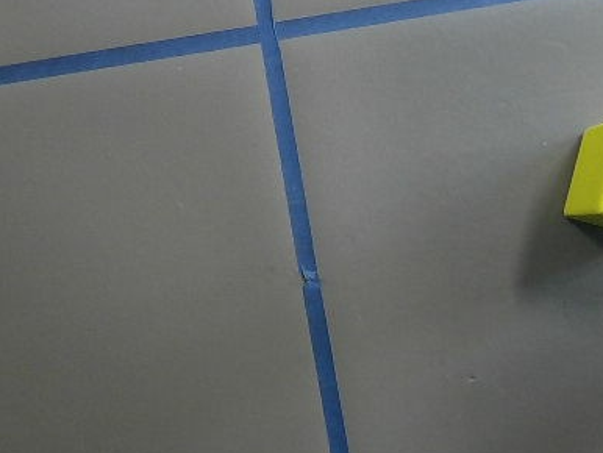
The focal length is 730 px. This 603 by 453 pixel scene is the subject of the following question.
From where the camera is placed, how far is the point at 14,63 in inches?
15.39

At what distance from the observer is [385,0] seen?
0.391 m

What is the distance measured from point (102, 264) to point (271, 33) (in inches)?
6.03

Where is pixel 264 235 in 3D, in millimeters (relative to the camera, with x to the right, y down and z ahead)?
(-20, 5, 390)

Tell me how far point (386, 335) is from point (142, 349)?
0.130m

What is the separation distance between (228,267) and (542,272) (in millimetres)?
169

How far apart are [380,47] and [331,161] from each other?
0.067m

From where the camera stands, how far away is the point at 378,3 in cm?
39.1

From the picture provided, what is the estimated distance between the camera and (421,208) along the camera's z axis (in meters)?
0.390

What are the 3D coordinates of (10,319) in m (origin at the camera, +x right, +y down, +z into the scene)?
(-0.154, 0.049, 0.389)

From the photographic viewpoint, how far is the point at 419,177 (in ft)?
1.281

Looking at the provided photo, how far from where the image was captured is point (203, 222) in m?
0.390

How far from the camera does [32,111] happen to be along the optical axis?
391 millimetres

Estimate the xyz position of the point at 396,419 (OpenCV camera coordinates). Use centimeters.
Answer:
(5.1, 10.3, 38.9)

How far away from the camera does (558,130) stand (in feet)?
1.282

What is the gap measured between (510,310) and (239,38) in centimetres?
20.7

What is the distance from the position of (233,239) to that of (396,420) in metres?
0.130

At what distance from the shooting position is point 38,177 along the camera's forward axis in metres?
0.390
